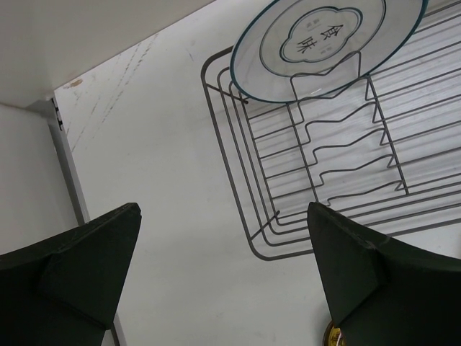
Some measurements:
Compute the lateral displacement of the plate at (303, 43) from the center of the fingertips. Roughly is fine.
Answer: 8 cm to the right
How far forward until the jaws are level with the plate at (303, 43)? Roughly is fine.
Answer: 22 cm
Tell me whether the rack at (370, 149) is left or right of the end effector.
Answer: right
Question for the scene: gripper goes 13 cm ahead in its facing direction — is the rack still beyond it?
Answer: yes
